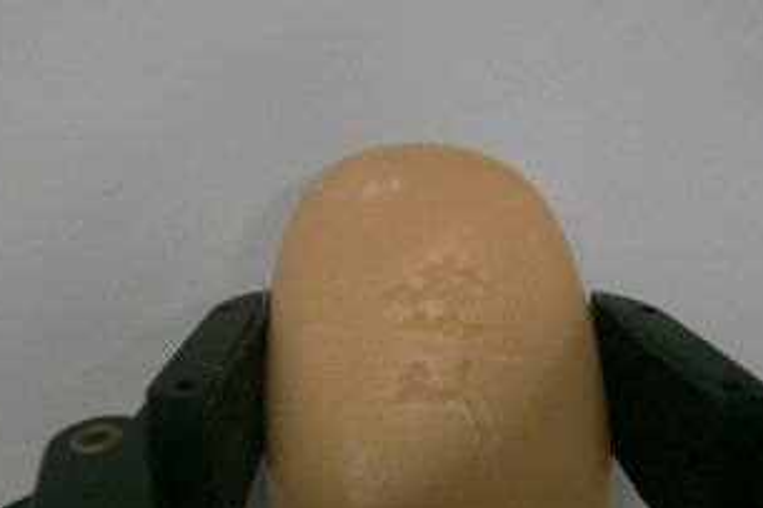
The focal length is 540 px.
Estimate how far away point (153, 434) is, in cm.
6.4
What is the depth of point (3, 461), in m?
0.099
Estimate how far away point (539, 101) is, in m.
0.135
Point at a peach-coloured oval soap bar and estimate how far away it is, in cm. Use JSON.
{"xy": [436, 424], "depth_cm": 6.9}
